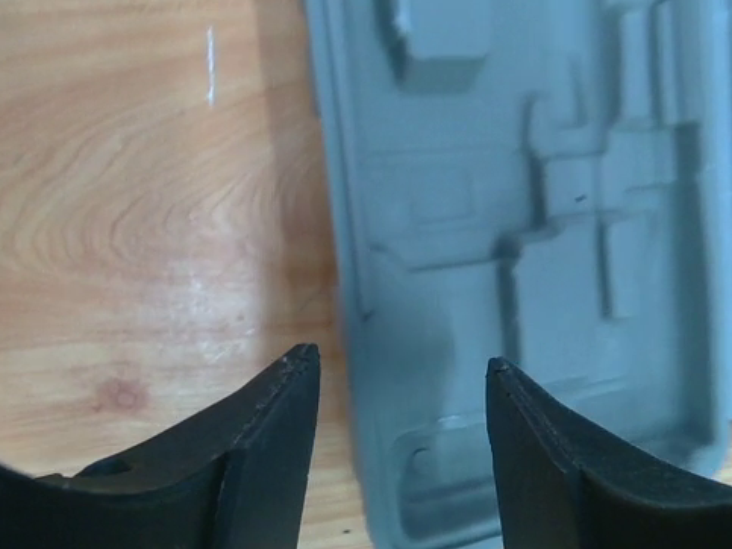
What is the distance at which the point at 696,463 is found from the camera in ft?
0.58

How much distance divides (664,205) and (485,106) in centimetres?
6.5

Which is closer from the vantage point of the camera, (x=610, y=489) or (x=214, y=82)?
(x=610, y=489)

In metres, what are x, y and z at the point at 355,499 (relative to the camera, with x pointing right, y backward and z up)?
(-0.003, -0.195, -0.075)

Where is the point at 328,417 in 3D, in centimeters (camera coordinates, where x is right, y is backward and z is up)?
(-1.2, -19.3, -4.7)

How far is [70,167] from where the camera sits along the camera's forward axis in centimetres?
18.1

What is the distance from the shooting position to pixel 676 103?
177 millimetres

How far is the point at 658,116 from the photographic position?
178mm

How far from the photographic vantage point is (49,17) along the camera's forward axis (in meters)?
0.18

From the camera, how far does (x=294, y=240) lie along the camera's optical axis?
0.617 feet

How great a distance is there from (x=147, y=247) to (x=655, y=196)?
0.16 meters

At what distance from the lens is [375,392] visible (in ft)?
0.54

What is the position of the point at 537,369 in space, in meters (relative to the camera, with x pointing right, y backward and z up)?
(0.053, -0.178, -0.029)

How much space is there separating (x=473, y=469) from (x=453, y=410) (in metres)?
0.02

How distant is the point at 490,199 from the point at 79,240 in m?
0.12

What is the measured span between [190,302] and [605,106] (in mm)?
141

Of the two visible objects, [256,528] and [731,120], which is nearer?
[256,528]

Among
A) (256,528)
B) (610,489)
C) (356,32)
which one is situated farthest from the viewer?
(356,32)

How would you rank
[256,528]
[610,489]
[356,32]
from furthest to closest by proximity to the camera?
[356,32]
[256,528]
[610,489]

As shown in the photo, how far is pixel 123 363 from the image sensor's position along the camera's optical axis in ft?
0.61

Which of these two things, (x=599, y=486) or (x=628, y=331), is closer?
(x=599, y=486)

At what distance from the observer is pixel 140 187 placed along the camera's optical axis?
18.3 cm

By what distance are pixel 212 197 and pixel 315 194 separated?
3.1cm
